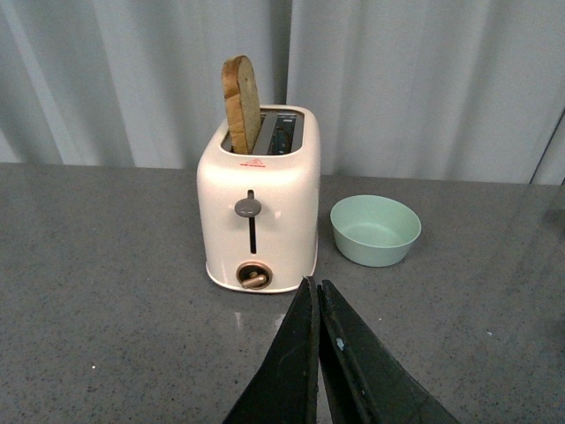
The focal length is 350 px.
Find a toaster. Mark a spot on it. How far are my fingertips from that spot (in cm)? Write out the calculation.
Where the fingertips would meet: at (313, 291), depth ≈ 10.2 cm
Toaster: at (258, 198), depth ≈ 32.7 cm
Ahead = object depth - fingertip depth = 32.7 - 10.2 = 22.5 cm
Right of the fingertips ≈ -3.1 cm
Down from the fingertips ≈ -3.9 cm
Distance = √(ahead² + right² + down²) = √(22.5² + (-3.1)² + (-3.9)²) = 23.0 cm
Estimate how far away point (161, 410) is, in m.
0.303
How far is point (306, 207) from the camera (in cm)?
34.8
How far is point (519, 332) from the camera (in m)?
0.375
